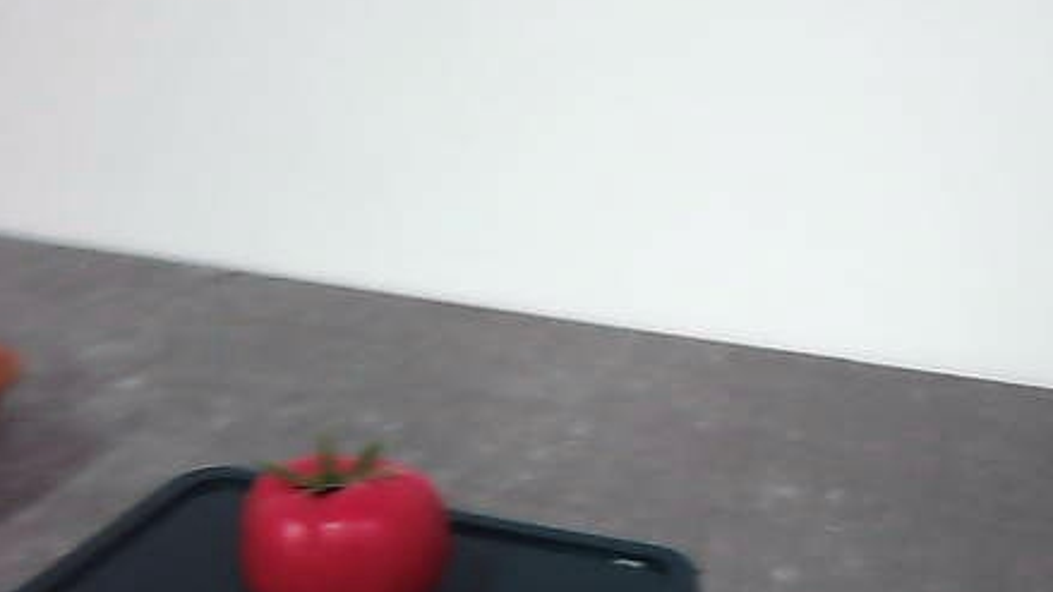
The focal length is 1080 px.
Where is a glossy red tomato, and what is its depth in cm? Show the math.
Pixel: (339, 559)
Edge pixels: (241, 545), (449, 545)
Size in the image = 449 − 241 = 208 px
Actual size ≈ 7.8 cm
Distance from the camera = focal length × actual size ÷ size in the image = 1080 × 7.8 ÷ 208 = 40.5 cm
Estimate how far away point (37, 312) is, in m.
0.729
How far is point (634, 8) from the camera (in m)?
0.690
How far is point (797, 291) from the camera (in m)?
0.743
